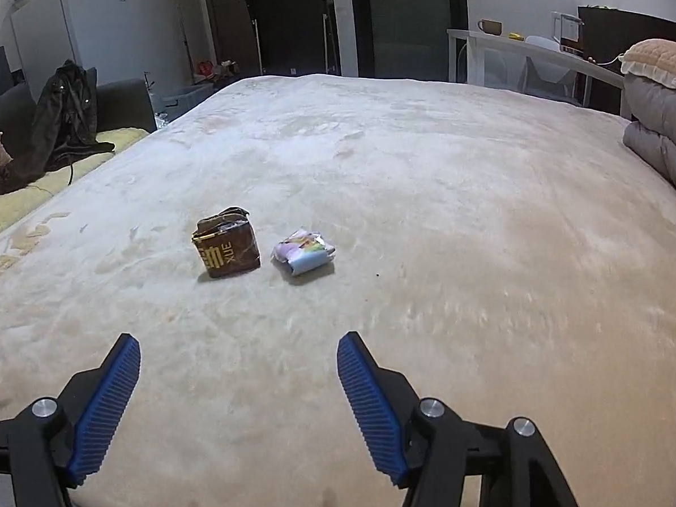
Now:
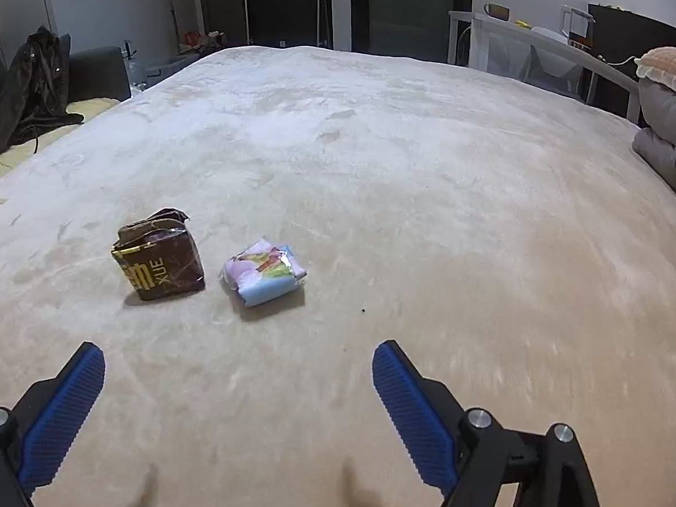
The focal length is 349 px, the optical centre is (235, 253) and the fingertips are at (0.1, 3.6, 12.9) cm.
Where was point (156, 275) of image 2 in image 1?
[226, 255]
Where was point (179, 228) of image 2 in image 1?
[242, 220]
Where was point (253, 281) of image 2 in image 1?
[298, 255]
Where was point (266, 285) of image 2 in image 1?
[308, 256]
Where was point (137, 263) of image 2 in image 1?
[211, 247]
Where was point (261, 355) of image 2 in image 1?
[307, 305]
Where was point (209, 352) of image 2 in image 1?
[270, 305]
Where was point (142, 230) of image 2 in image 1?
[216, 222]
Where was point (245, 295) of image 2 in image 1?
[293, 264]
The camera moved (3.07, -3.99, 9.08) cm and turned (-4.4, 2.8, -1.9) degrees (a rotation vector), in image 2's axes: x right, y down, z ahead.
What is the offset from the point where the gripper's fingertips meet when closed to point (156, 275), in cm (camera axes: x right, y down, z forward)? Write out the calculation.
In image 1: (226, 255)
Lens distortion: small
Corrected for the turn = (226, 255) rotated by (4.4, -2.8, 1.9) degrees = (209, 228)
Disparity in x = 209 - 156 = 53 px
Pixels from centre = 209 - 235 = -26 px
Depth = (focal length * move right - pixels from centre * move ahead) / disparity = (349 * 3.07 - (-26) * 9.08) / 53 = (1071.43 - (-236.08)) / 53 = 1307.51 / 53 = 24.7 cm
Right of the camera = (x - centre x) * depth / focal length = (156 - 235) * 24.7 / 349 = -5.6 cm
Down from the camera = (y - centre y) * depth / focal length = (275 - 253) * 24.7 / 349 = 1.6 cm
From the fingertips = (right, down, depth) - fingertips = (-5.6, 1.6, 24.7) - (0.1, 3.6, 12.9) = (-5.7, -2.0, 11.8) cm
Would the fingertips close on that exact spot? no
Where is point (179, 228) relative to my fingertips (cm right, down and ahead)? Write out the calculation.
In image 1: (242, 220)
Lens distortion: small
Corrected for the turn = (242, 220) rotated by (4.4, -2.8, 1.9) degrees = (226, 193)
Disparity in x = 226 - 179 = 47 px
Pixels from centre = 226 - 235 = -9 px
Depth = (focal length * move right - pixels from centre * move ahead) / disparity = (349 * 3.07 - (-9) * 9.08) / 47 = (1071.43 - (-81.72)) / 47 = 1153.15 / 47 = 24.5 cm
Right of the camera = (x - centre x) * depth / focal length = (179 - 235) * 24.5 / 349 = -3.9 cm
Down from the camera = (y - centre y) * depth / focal length = (228 - 253) * 24.5 / 349 = -1.8 cm
From the fingertips = (right, down, depth) - fingertips = (-3.9, -1.8, 24.5) - (0.1, 3.6, 12.9) = (-4.0, -5.4, 11.6) cm
Would the fingertips close on that exact spot? no
